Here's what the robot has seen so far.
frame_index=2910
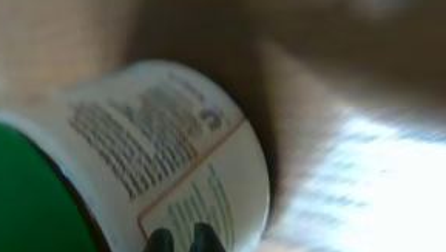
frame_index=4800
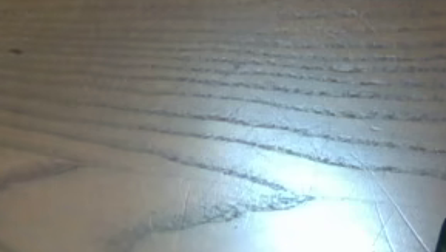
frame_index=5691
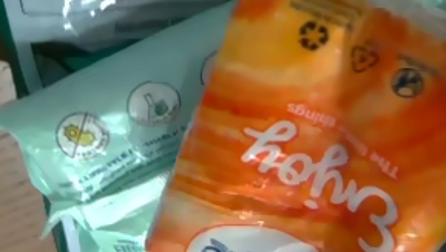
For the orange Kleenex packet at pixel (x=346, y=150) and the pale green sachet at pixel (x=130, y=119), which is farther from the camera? The pale green sachet is more distant.
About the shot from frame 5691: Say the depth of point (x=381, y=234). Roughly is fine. Estimated at 0.09 metres.
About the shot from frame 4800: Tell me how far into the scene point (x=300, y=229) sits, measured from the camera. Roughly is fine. I'd say 0.21 metres.
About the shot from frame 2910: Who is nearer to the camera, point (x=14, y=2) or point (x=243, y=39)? That would be point (x=243, y=39).
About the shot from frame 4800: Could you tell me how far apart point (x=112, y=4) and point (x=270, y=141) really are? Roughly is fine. Around 0.09 metres.
